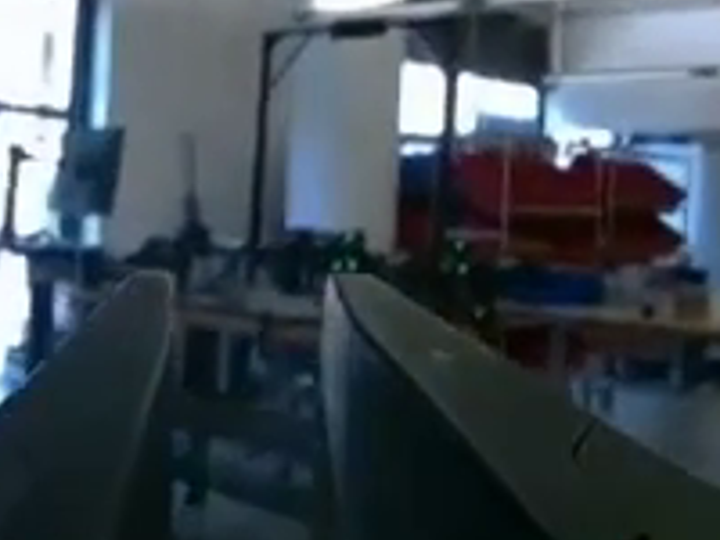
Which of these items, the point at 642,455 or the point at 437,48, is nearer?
the point at 642,455

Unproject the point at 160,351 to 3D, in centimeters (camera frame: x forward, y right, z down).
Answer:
(8.8, -1.5, 0.6)

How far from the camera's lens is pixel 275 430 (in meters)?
3.788

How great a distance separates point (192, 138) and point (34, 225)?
29.32 inches

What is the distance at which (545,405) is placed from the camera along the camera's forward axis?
0.083 metres

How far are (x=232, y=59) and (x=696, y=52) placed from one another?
2.000m

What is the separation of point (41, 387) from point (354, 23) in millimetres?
5017

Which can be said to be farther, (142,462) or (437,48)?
(437,48)

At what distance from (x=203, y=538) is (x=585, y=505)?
4.037m

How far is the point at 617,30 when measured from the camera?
17.460 ft

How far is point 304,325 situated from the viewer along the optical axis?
3.589 m

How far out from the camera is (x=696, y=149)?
5311 millimetres

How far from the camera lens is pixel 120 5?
4.683 metres

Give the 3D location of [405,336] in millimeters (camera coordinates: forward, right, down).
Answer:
(95, 3, 5)

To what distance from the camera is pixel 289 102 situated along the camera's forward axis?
16.080 feet

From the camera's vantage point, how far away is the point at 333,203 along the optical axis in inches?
196.32

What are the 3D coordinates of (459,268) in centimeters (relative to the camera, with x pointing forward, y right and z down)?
(453.6, 34.9, -1.8)

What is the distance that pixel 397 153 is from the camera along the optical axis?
5094 millimetres

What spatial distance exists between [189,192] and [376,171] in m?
0.814

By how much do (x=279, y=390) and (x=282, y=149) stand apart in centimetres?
123.6

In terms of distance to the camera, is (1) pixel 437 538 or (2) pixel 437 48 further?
(2) pixel 437 48
